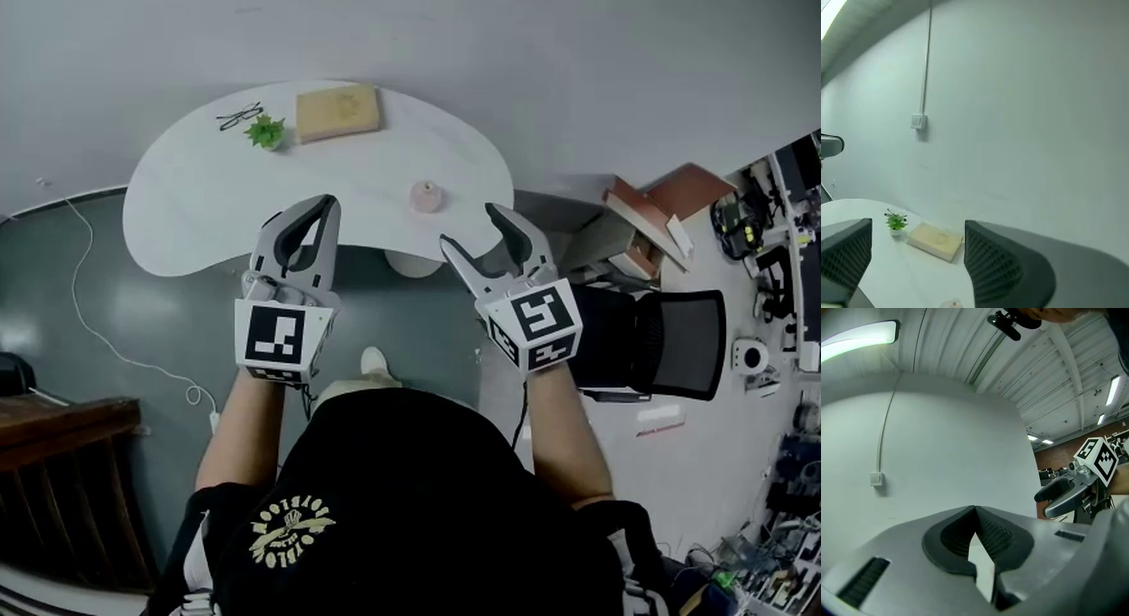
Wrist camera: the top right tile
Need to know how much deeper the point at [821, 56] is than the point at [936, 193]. 42.6 centimetres
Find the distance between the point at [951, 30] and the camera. 70.7 centimetres
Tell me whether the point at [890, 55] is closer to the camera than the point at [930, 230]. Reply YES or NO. NO
